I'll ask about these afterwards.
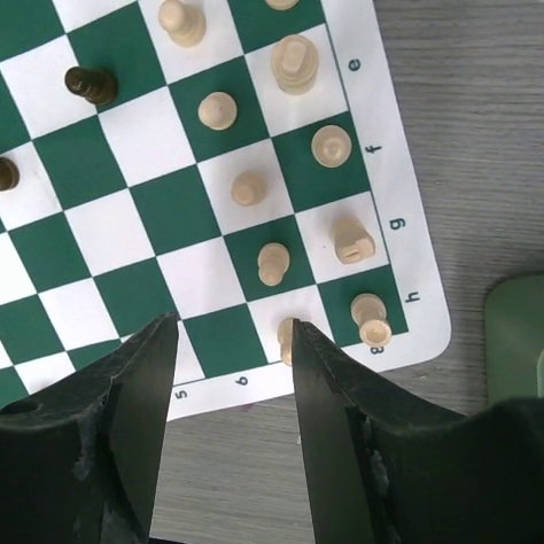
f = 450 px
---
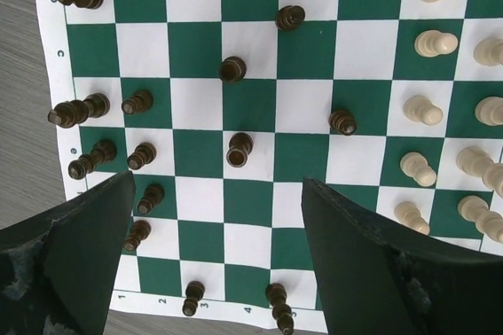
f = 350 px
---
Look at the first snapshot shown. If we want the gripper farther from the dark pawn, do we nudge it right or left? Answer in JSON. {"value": "right"}
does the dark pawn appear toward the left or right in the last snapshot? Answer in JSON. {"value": "left"}
